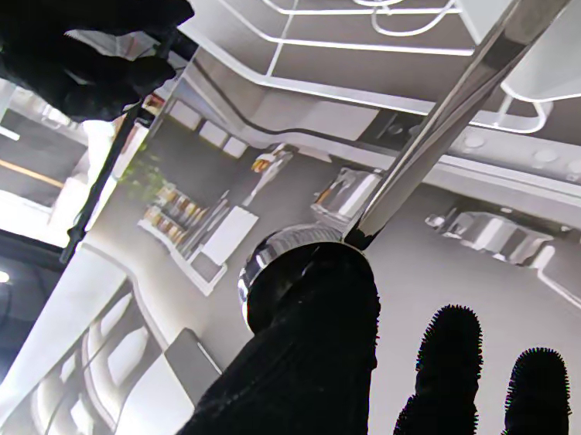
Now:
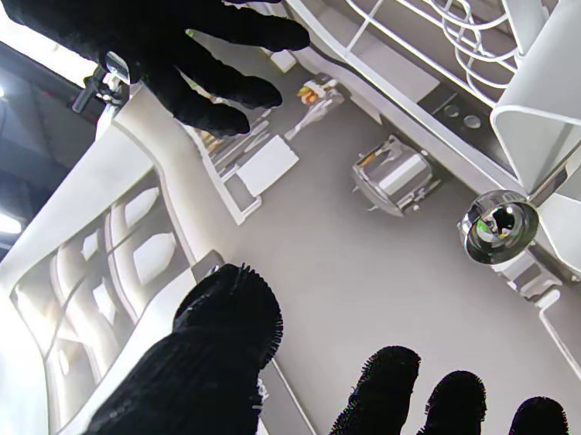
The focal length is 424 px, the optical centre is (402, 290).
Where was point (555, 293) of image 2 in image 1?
[549, 249]
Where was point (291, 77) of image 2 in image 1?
[244, 158]
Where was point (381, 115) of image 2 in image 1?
[330, 155]
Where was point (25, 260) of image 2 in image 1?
[8, 404]
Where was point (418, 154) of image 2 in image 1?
[371, 173]
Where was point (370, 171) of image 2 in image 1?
[329, 203]
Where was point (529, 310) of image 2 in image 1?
[525, 273]
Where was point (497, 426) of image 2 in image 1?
hidden
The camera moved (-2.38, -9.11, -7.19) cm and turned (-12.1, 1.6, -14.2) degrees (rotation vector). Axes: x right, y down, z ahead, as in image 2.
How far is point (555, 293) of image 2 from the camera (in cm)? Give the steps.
In image 1: (549, 249)
Lens distortion: small
Corrected for the turn = (549, 249) rotated by (12.1, -1.6, 14.2) degrees = (558, 195)
Disparity in y = 195 - 293 = -98 px
Pixels from centre = 195 - 290 = -95 px
Depth = (focal length * move down - pixels from centre * move ahead) / disparity = (424 * (-9.11) - (-95) * (-7.19)) / (-98) = (-3862.64 - 683.05) / (-98) = -4545.69 / (-98) = 46.4 cm
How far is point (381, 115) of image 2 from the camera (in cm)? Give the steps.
In image 1: (330, 155)
Lens distortion: small
Corrected for the turn = (330, 155) rotated by (12.1, -1.6, 14.2) degrees = (361, 30)
Disparity in y = 30 - 115 = -85 px
Pixels from centre = 30 - 290 = -260 px
Depth = (focal length * move down - pixels from centre * move ahead) / disparity = (424 * (-9.11) - (-260) * (-7.19)) / (-85) = (-3862.64 - 1869.4) / (-85) = -5732.04 / (-85) = 67.4 cm
